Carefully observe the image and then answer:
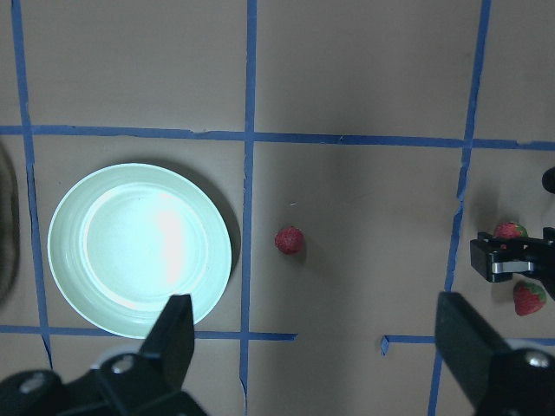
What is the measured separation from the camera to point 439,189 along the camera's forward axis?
1.477ft

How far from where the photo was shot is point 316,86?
1.396ft

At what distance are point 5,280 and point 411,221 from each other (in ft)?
1.54

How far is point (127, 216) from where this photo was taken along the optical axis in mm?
446

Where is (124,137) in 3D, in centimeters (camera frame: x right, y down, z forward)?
(-17.1, -7.4, 43.4)

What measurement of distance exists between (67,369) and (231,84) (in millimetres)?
393

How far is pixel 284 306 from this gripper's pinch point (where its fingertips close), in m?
0.33

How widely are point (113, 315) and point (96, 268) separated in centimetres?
5.7

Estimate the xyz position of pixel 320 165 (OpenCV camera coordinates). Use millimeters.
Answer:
(39, -45, 443)

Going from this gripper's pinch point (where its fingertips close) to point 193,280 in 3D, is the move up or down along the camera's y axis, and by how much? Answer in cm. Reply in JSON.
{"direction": "down", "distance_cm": 4.6}

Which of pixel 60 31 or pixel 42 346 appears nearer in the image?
pixel 60 31

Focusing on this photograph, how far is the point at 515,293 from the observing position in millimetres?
466

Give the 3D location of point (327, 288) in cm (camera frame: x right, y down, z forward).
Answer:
(5.0, 9.6, 47.3)

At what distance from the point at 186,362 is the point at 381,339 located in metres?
0.40

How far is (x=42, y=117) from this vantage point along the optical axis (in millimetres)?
428

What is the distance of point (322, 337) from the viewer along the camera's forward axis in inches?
19.15

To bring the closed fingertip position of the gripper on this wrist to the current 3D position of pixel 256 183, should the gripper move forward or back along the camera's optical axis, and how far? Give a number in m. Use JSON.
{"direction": "forward", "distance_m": 0.287}

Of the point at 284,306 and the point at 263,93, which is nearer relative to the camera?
the point at 263,93

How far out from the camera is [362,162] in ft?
1.45

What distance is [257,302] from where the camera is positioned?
0.48 m

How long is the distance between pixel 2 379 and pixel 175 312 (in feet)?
1.66

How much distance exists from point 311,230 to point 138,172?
0.20m

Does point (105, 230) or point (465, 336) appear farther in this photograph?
point (105, 230)

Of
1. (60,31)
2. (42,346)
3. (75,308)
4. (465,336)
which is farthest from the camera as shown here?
(42,346)

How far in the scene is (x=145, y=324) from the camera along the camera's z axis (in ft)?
1.52

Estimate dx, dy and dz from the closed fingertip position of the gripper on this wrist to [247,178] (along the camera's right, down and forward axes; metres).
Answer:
(-0.052, -0.069, 0.286)

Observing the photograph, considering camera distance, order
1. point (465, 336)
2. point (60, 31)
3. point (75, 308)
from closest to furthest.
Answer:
point (465, 336) → point (60, 31) → point (75, 308)
